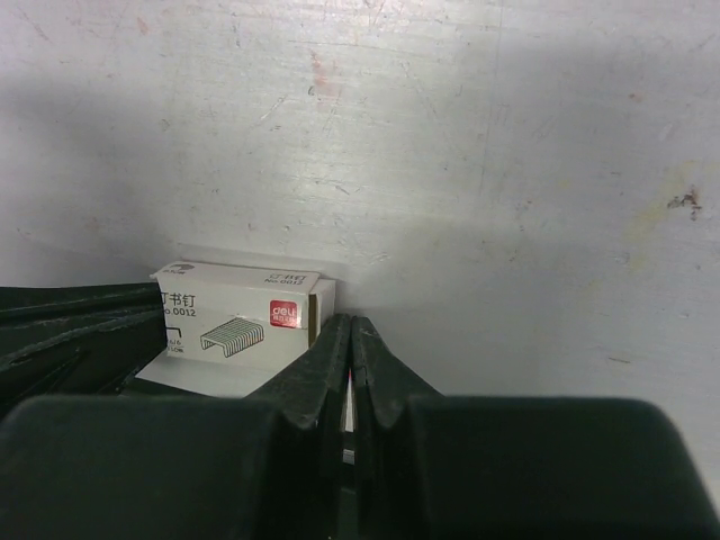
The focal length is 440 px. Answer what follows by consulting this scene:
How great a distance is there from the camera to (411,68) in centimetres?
11.4

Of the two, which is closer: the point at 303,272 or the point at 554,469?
the point at 554,469

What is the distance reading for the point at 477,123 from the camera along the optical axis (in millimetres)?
116

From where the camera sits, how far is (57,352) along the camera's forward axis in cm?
12.2

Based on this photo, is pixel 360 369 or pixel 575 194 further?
pixel 575 194

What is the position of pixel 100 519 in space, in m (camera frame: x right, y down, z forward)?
(-0.017, 0.016, 0.028)

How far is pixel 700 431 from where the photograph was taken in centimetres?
13.7

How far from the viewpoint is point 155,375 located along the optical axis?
184 millimetres

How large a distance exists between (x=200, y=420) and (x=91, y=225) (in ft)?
0.506

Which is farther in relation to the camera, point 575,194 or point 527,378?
point 527,378

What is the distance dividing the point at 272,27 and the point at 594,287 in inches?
4.51

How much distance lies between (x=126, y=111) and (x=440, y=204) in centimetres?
10.1

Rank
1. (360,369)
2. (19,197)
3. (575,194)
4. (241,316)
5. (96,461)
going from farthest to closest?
(19,197) → (241,316) → (575,194) → (360,369) → (96,461)

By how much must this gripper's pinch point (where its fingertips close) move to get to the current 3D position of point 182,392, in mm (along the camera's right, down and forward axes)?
(-70, 33, 35)

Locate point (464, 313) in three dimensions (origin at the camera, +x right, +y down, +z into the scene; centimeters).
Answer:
(3.3, 1.4, 13.9)

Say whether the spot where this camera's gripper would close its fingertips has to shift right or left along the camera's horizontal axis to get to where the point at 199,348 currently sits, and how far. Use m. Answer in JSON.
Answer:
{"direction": "left", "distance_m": 0.049}

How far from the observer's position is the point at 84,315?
0.130 metres

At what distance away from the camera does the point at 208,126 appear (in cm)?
13.3

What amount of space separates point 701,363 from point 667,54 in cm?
8.7

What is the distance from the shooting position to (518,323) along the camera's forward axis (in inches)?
5.36

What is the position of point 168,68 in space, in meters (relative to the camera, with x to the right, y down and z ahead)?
(-0.056, -0.059, 0.129)

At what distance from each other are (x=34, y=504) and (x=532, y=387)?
0.464ft

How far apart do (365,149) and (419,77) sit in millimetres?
24

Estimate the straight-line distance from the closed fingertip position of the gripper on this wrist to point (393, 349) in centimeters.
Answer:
1.7

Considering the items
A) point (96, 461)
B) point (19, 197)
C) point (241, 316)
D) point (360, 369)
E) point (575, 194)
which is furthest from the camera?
point (19, 197)

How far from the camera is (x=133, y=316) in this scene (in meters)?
0.137

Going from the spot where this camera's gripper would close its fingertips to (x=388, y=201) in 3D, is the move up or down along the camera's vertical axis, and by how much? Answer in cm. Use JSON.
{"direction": "up", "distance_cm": 3.8}
